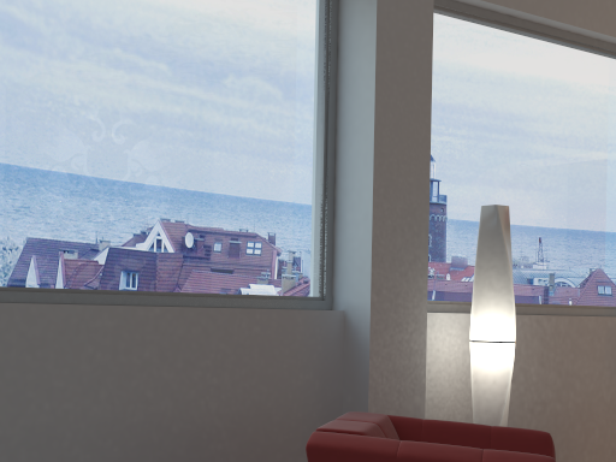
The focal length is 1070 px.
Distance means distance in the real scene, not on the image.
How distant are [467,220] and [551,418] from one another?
4.41 ft

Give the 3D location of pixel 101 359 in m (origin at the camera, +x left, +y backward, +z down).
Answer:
(0.91, -4.66, 0.57)

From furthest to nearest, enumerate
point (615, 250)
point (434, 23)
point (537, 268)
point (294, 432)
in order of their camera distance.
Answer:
point (615, 250), point (537, 268), point (434, 23), point (294, 432)

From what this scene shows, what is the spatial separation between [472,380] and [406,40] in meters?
1.81

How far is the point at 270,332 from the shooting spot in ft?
17.2

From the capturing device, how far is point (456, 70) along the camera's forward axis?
6324 mm

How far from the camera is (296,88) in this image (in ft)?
18.3

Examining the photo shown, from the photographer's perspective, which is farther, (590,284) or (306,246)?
(590,284)

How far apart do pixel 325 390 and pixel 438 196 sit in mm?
1420

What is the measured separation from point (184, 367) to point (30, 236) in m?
0.93

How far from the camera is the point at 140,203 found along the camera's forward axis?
4.97m

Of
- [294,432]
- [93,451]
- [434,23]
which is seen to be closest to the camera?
[93,451]

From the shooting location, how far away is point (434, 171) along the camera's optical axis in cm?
618

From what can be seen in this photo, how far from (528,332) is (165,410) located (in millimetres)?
2548

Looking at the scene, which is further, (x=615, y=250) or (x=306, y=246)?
(x=615, y=250)

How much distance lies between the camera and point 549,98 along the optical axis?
269 inches

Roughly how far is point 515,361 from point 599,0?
240 centimetres

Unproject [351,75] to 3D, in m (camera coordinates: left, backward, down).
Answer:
(-0.23, -5.63, -0.80)

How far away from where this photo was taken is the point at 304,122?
560 centimetres

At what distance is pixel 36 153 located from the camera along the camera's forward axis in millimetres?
4664

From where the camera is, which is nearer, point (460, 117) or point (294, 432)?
point (294, 432)

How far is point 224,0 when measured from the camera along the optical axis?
533 centimetres

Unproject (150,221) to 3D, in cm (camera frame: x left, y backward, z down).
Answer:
(74, -500, -4)
